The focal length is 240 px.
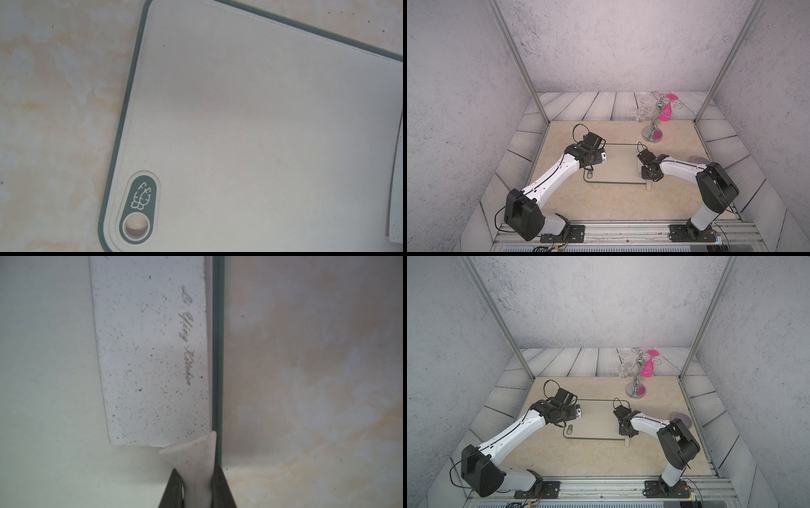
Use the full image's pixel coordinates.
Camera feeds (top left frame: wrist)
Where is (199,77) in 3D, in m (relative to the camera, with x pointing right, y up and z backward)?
(-0.003, 0.048, -0.263)

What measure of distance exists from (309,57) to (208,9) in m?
0.131

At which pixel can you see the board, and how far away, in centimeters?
(255, 143), 26.9 centimeters

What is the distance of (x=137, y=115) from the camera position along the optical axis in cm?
24.7

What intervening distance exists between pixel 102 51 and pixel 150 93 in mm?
65

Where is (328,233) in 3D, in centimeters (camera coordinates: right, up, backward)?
(14.8, -11.8, -27.7)

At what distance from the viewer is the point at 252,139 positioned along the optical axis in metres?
0.269

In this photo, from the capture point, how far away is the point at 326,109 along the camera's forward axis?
0.290m

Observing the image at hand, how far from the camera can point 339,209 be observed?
0.926 ft

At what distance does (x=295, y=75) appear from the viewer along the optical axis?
28.6 centimetres

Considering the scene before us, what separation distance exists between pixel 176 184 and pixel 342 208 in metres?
0.199

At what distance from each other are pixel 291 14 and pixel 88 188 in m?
0.293

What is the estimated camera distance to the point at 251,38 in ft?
0.915

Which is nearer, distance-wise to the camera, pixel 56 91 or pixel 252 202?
pixel 56 91

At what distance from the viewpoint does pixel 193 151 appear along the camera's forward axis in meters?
0.255

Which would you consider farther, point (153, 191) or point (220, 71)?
point (220, 71)

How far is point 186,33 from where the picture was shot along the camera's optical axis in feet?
0.868
